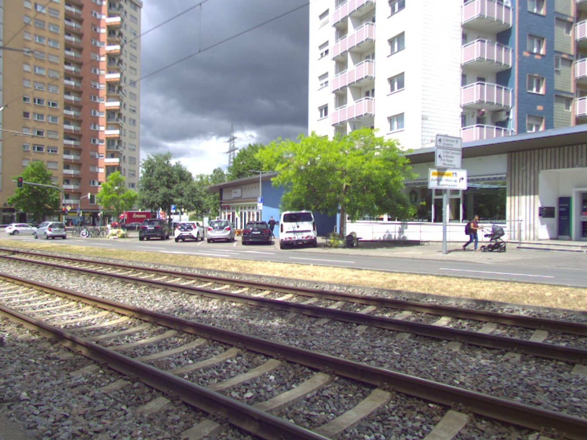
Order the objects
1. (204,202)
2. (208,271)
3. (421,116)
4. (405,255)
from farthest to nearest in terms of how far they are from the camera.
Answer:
(204,202) > (421,116) > (405,255) > (208,271)

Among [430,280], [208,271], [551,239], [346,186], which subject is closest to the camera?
[430,280]

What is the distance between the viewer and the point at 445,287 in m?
8.97

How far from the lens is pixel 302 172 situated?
24.0 metres

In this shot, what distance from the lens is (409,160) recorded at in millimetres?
22184

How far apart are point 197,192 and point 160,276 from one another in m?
37.3

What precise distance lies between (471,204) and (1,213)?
242ft

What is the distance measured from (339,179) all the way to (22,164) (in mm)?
72378

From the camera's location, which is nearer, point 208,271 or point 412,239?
point 208,271

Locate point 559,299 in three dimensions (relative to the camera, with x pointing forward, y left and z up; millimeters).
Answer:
(7767, -4339, -1261)

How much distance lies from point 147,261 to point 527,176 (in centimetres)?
1745

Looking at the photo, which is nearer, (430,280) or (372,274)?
(430,280)

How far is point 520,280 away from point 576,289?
152cm

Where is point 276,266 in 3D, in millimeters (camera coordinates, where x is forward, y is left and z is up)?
(12783, 513, -1321)

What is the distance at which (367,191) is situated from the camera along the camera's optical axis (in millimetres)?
21727

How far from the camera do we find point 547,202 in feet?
70.3

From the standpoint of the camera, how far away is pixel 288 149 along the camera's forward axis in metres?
22.7

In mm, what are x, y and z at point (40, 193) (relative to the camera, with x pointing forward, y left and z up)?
(66320, 40499, 4108)

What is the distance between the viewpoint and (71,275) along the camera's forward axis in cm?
1152

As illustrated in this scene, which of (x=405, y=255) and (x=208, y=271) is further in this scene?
(x=405, y=255)

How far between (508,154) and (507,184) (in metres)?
4.97

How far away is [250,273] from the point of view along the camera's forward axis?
37.5 ft

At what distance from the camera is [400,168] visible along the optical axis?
73.0 feet
